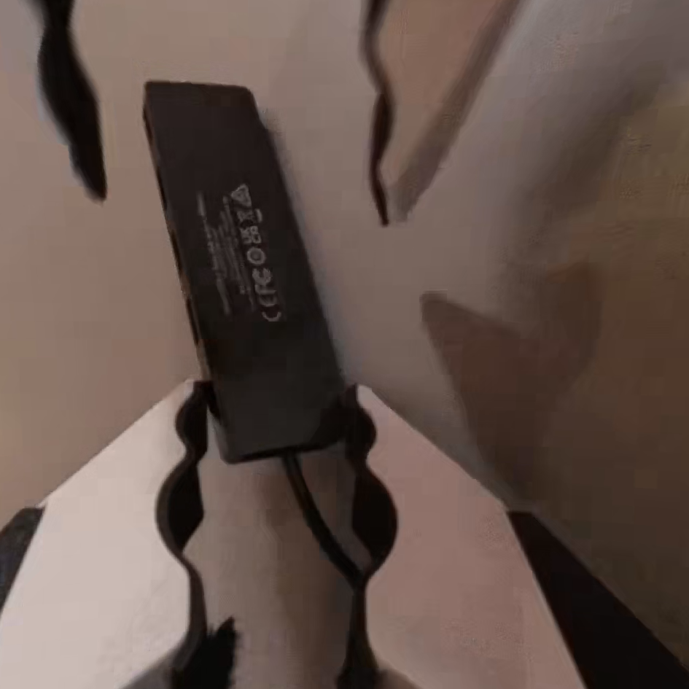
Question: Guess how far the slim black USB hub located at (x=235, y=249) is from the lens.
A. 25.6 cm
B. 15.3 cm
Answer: B

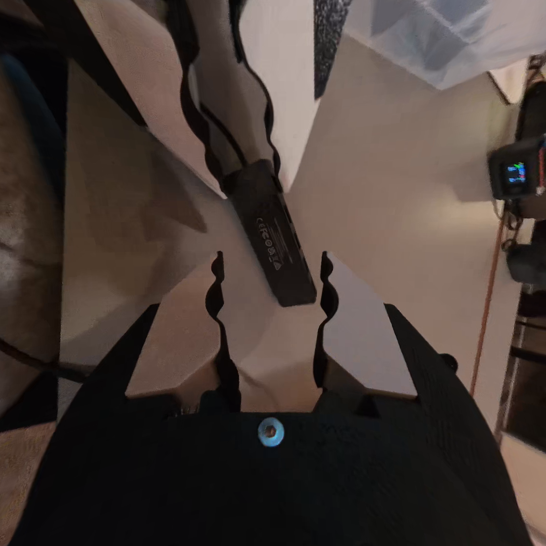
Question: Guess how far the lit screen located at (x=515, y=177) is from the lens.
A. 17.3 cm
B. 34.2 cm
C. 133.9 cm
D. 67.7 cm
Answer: B

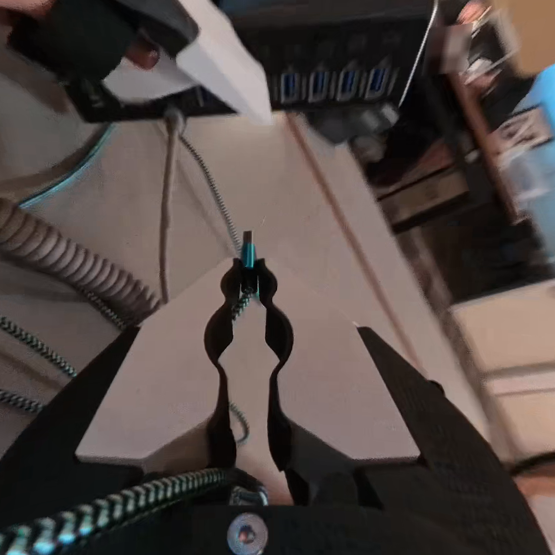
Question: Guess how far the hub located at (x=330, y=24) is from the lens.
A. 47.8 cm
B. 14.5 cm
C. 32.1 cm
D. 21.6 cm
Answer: B

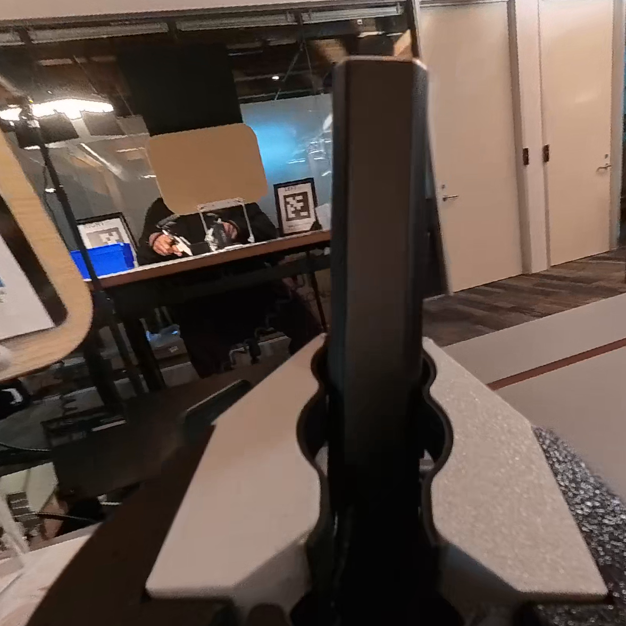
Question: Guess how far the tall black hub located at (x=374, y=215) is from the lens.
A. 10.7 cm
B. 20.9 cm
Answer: A

